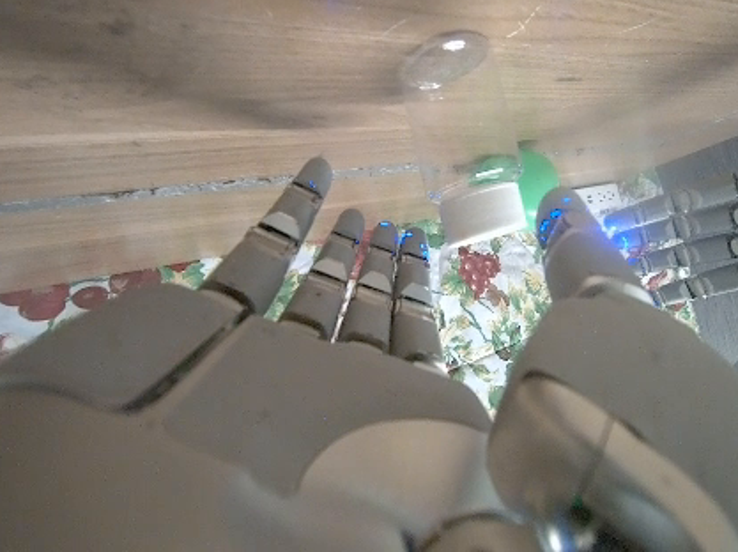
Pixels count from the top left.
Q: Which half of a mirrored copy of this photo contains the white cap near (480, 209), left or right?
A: Left
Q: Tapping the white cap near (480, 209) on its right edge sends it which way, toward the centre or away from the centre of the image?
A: Toward the centre
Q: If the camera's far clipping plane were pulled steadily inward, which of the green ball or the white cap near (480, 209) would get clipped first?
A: The green ball
